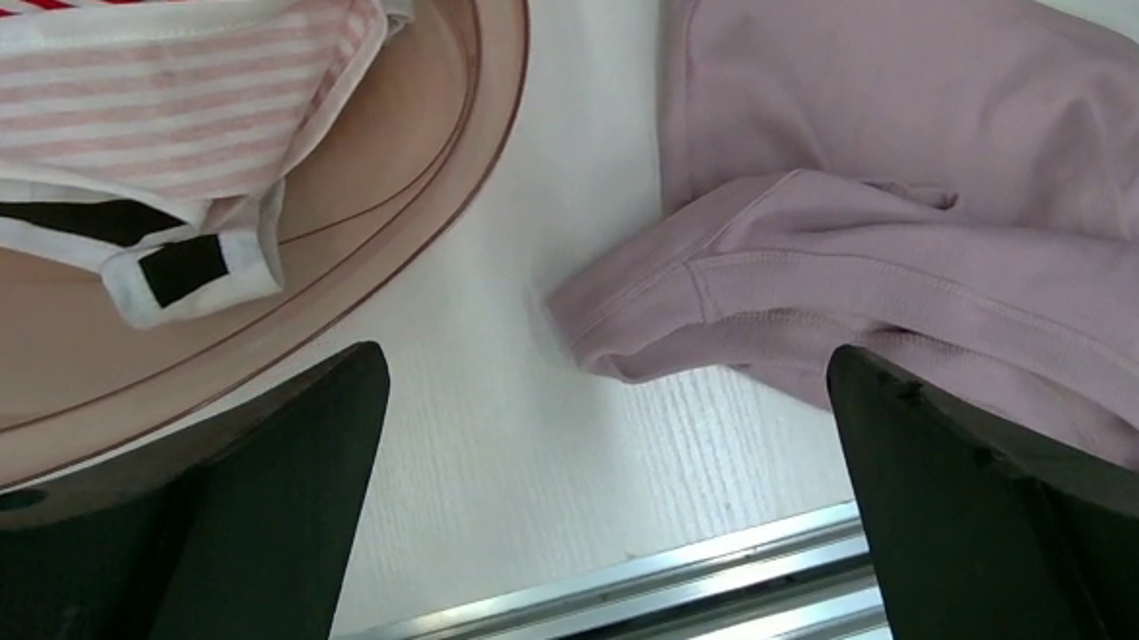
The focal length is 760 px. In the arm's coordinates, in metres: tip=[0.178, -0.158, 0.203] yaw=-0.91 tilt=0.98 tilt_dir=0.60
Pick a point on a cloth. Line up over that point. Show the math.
Cloth: at (158, 119)
Where the gripper would land: (575, 361)
Offset right in the picture ≈ -0.148 m
Offset up in the picture ≈ 0.081 m
Picture right, in the arm's axes = (cos(yaw), sin(yaw)) = (cos(-0.91), sin(-0.91)) = (0.614, -0.790)
Picture up, in the arm's axes = (-sin(yaw), cos(yaw)) = (0.790, 0.614)
Move = offset right * picture right + offset up * picture up = -0.148 * (0.614, -0.790) + 0.081 * (0.790, 0.614) = (-0.027, 0.167) m
Target = tip + move = (0.178, -0.158) + (-0.027, 0.167) = (0.151, 0.009) m
Distance to move = sqrt((-0.027)^2 + 0.167^2) = 0.169 m
Lined up before moving (within 0.02 m)? 0.169 >= 0.02, so no
